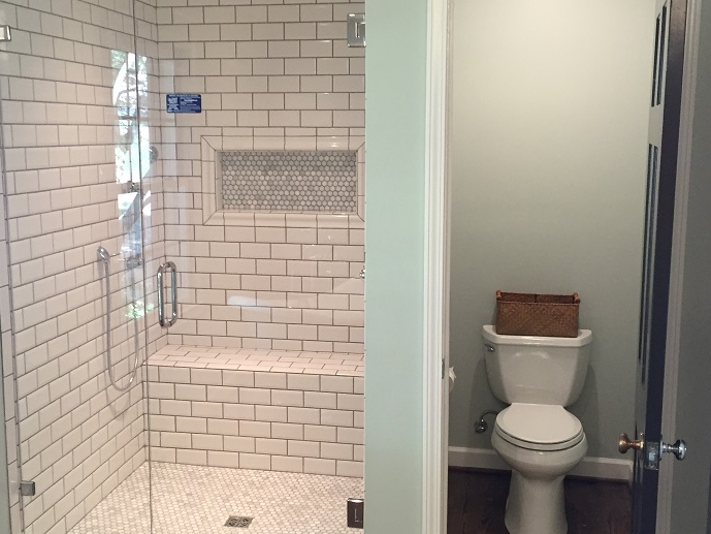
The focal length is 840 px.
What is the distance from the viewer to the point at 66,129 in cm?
317

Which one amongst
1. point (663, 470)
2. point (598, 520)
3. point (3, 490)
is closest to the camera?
point (663, 470)

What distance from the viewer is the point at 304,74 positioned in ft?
12.7

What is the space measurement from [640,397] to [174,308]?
7.51 ft

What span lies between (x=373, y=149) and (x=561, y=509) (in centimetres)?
183

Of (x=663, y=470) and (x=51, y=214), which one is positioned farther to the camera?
(x=51, y=214)

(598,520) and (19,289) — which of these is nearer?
(19,289)

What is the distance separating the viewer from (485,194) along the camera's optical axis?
3.92m

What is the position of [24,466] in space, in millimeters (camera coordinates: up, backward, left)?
(-713, -3008, 1186)

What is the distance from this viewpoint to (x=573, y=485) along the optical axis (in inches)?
156

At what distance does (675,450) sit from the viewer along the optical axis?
77.4 inches

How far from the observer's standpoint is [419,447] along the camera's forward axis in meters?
2.66

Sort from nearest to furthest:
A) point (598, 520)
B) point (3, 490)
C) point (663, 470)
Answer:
point (663, 470) < point (3, 490) < point (598, 520)

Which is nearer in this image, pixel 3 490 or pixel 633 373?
pixel 3 490

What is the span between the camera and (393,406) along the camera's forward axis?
8.72ft

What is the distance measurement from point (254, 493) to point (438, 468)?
4.18 feet

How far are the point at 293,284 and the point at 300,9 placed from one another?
4.12 feet

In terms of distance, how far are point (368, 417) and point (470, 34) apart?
1.97 m

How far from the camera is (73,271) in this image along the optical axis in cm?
324

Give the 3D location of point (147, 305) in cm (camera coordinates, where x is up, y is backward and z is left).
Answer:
(-17, -368, 91)

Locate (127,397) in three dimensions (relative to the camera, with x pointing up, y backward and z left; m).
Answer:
(-0.56, -3.61, 0.98)

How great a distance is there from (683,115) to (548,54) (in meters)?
1.55

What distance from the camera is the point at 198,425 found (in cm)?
387
